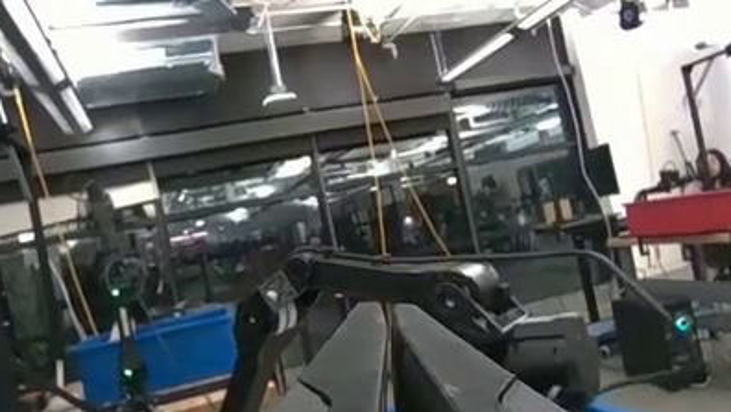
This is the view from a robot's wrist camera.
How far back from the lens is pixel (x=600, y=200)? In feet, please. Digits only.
12.8
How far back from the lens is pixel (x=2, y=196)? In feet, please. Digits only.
12.6
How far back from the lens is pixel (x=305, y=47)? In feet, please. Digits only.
16.4
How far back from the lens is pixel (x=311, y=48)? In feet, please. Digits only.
16.4
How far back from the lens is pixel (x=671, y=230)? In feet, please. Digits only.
11.0
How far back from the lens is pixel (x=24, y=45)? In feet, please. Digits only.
8.4
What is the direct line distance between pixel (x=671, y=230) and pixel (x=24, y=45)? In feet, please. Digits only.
11.0
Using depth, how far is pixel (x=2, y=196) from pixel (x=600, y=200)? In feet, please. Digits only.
12.7
